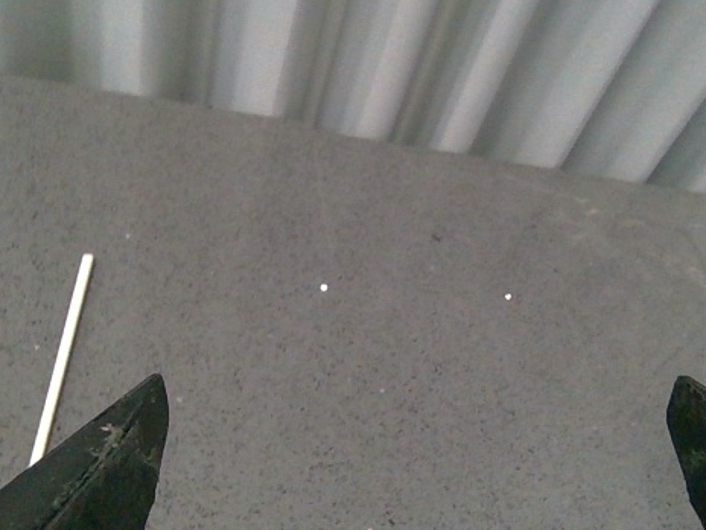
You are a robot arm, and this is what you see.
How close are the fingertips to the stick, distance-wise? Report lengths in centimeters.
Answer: 30.1 cm
